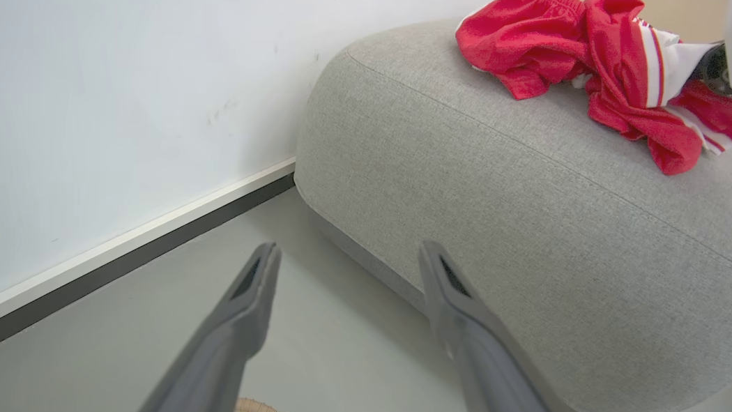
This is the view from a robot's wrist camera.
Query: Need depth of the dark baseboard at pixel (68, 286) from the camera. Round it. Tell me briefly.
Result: The estimated depth of the dark baseboard at pixel (68, 286) from the camera is 41 cm.
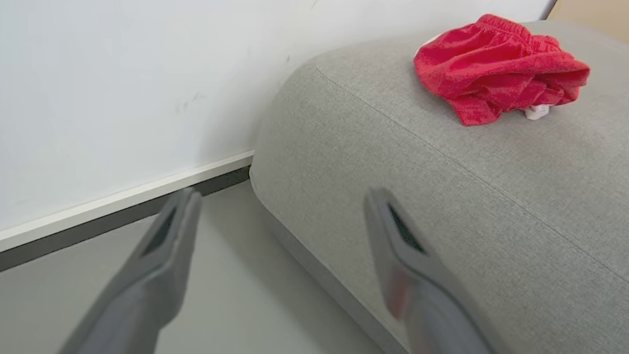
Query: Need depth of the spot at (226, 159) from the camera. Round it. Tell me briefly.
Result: The estimated depth of the spot at (226, 159) from the camera is 74 cm.
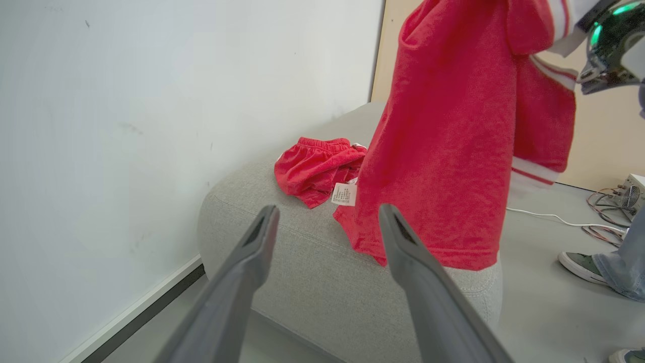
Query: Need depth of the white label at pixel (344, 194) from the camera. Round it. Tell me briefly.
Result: The estimated depth of the white label at pixel (344, 194) from the camera is 31 cm.
